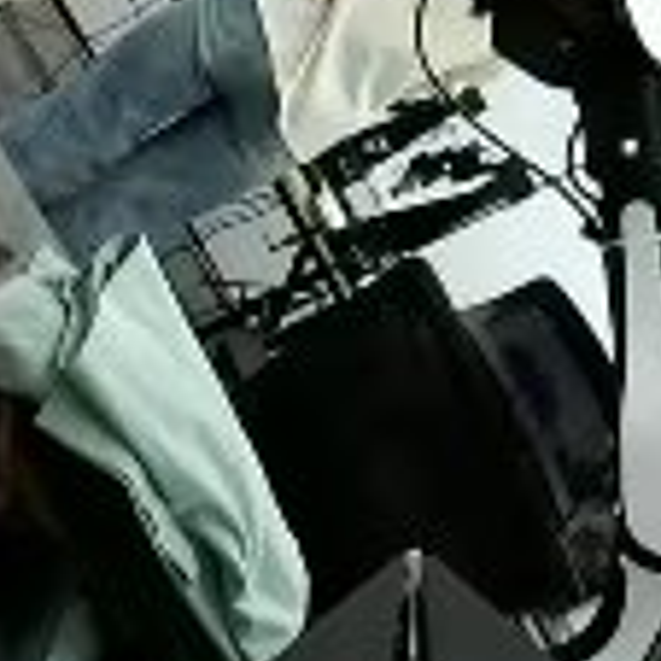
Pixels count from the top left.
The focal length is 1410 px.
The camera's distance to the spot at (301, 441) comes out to one hundred eighty-nine centimetres.
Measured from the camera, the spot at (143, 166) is two hundred sixty-seven centimetres away.
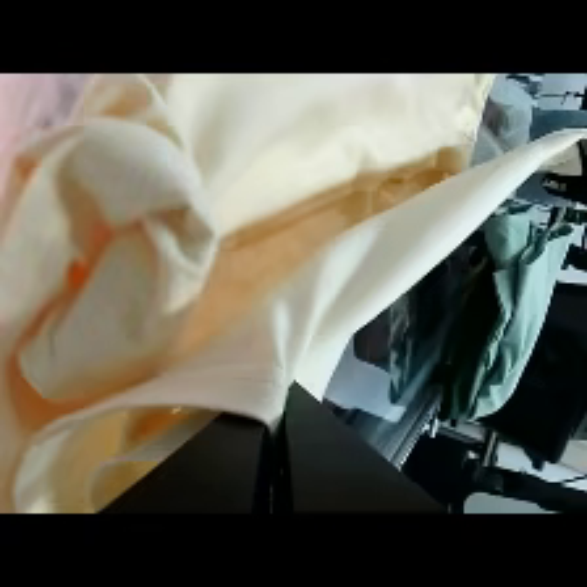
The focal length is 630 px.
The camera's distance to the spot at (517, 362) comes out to one hundred one centimetres.
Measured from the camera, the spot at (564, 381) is one hundred seventy-one centimetres away.
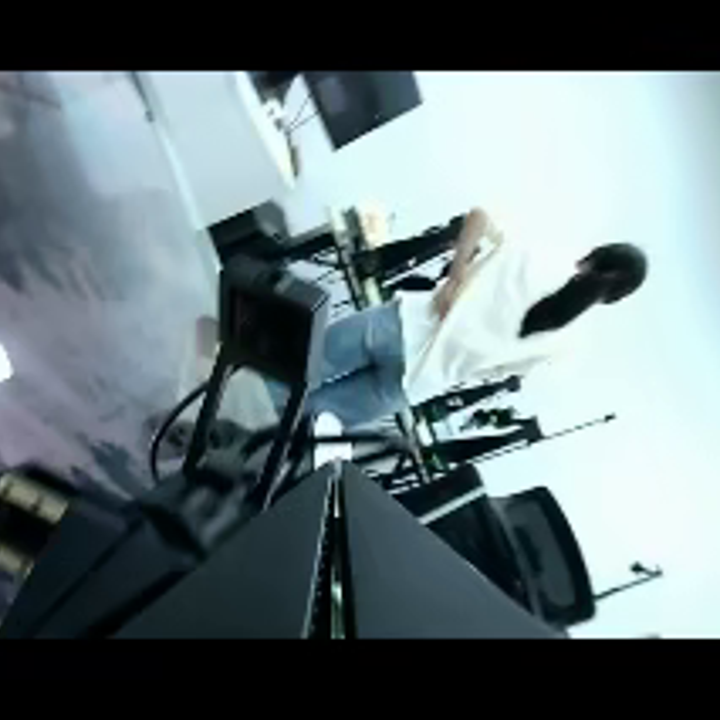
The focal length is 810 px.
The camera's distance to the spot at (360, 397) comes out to two hundred seventy-one centimetres.
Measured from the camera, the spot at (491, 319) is two hundred sixty-two centimetres away.
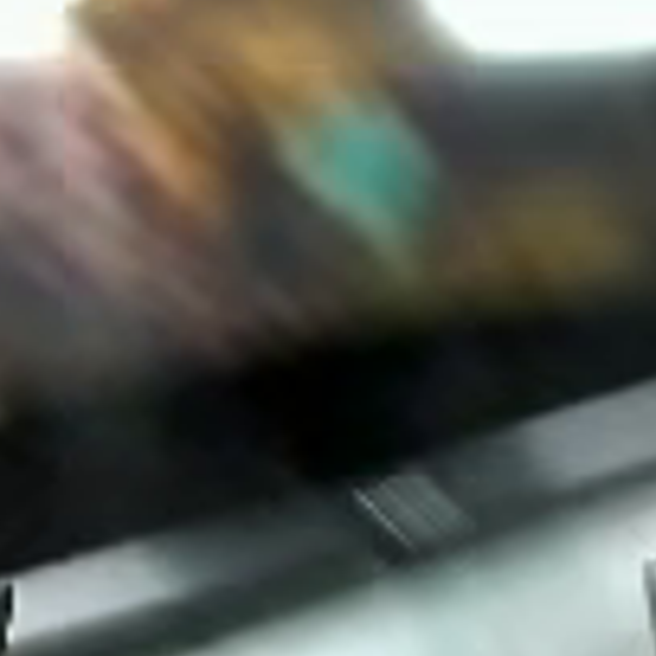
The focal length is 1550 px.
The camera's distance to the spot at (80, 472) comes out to thirty-six centimetres.
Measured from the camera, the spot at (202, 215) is thirty-eight centimetres away.
